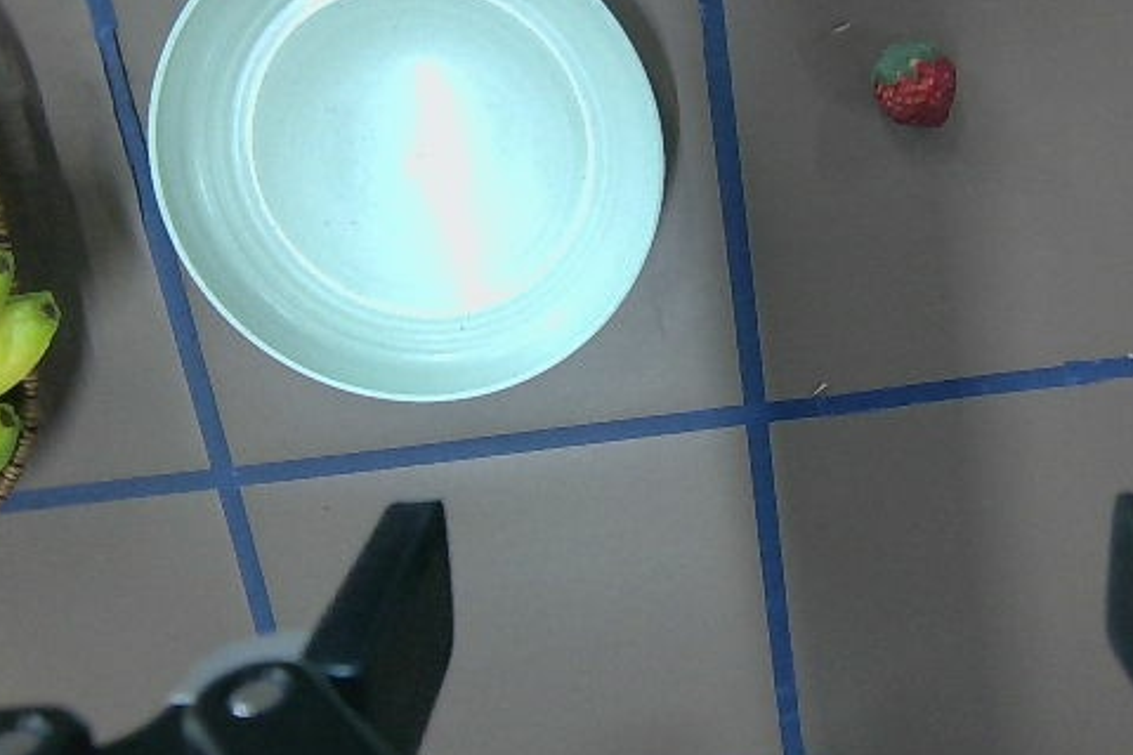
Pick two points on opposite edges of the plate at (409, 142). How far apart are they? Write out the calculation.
Actual span ≈ 19.6 cm
Edges: (152, 151), (662, 151)
Span in pixels = 662 − 152 = 510 px
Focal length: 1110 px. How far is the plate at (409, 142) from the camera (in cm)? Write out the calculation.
Distance = focal length × actual span ÷ span in pixels = 1110 × 19.6 ÷ 510 = 42.7 cm
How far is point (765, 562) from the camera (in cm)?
51.2
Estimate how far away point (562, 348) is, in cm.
45.3
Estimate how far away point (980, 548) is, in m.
0.51
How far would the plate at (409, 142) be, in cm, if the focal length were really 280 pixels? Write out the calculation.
Distance = focal length × actual span ÷ span in pixels = 280 × 19.6 ÷ 510 = 10.8 cm
